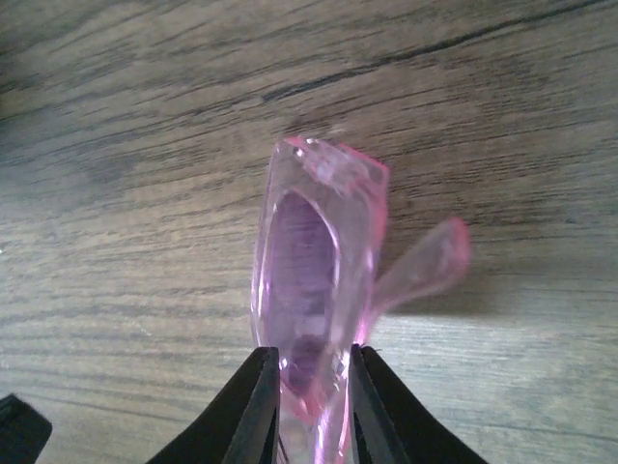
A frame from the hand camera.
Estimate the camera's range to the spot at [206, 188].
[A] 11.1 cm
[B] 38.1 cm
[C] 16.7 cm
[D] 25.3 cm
A
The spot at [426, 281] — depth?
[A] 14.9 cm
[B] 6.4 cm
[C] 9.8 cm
C
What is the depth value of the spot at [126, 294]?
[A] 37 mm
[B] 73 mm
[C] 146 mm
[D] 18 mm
C
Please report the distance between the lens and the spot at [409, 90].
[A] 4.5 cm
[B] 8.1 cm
B
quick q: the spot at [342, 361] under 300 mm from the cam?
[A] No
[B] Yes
B
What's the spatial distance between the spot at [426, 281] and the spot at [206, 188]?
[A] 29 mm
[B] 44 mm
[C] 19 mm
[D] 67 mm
D
